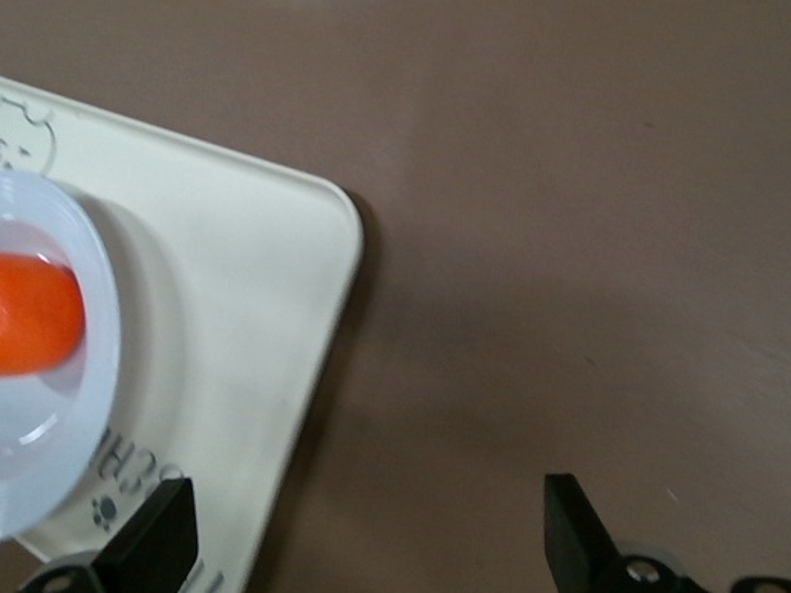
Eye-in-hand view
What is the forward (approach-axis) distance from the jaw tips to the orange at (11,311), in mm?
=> approximately 173 millimetres
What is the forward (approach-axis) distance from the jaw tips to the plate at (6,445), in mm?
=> approximately 211 millimetres
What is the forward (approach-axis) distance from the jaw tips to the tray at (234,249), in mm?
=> approximately 180 millimetres
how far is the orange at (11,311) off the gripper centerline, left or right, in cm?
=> 21.3 centimetres to the left
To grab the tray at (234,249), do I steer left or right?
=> left
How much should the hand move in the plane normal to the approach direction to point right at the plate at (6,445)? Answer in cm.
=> 24.9 centimetres to the left / 8.0 centimetres down
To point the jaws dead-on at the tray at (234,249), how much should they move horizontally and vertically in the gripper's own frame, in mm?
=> 87 millimetres to the left / 50 millimetres up
